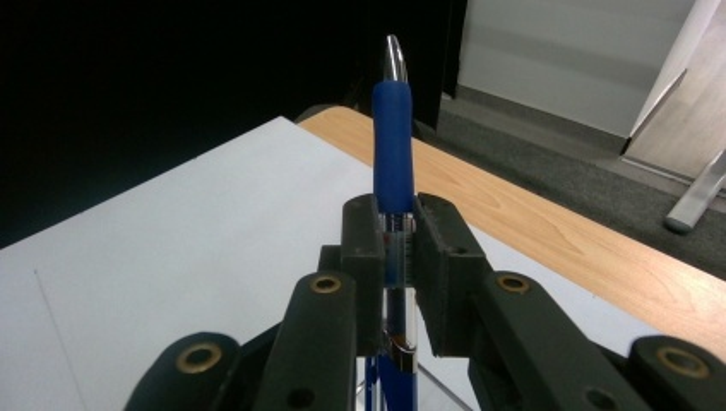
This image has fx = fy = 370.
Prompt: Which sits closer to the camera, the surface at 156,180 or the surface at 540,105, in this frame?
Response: the surface at 156,180

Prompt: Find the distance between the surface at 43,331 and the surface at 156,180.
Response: 0.179 m

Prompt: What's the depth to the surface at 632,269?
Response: 0.311 m

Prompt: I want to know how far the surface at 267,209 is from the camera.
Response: 0.364 m

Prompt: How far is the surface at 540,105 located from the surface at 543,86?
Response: 0.084 m

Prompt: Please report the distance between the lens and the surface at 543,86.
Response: 1.568 m

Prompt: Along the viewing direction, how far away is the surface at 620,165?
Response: 1.459 m

